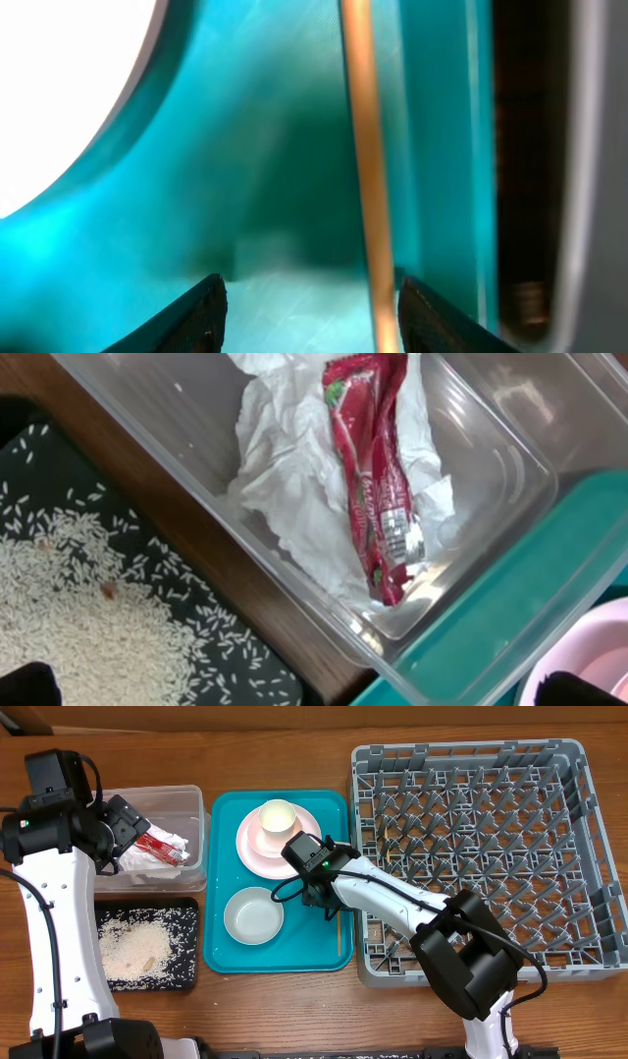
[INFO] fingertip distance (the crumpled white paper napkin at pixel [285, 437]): 0.196 m
